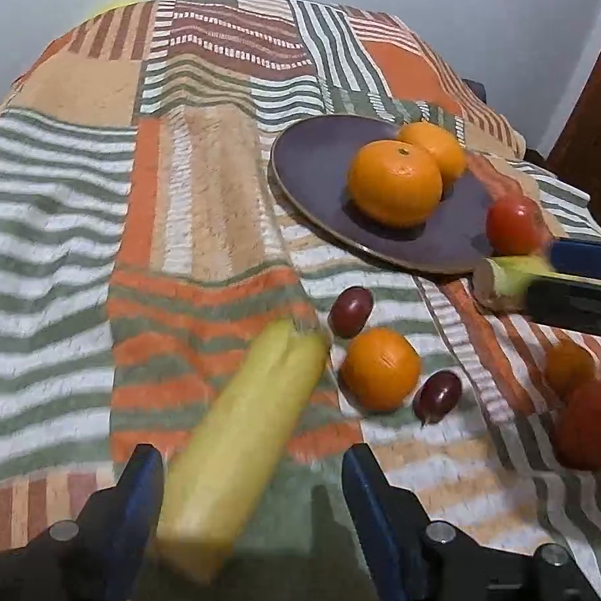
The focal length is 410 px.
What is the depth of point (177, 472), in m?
0.129
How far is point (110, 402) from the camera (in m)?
0.164
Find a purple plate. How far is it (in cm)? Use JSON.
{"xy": [319, 155], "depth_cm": 28.9}
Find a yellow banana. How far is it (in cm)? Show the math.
Pixel: (241, 439)
Edges: (201, 420), (280, 460)
Apparent size = sqrt((280 - 201)^2 + (460 - 420)^2) = 89 px
True size ≈ 3.1 cm
Distance from the camera = focal length * true size / apparent size = 410 * 3.1 / 89 = 14.3 cm
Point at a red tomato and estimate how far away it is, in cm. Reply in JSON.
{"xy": [514, 225], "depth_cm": 22.1}
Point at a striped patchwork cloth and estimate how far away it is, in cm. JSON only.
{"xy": [22, 253], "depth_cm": 20.9}
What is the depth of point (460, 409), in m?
0.182
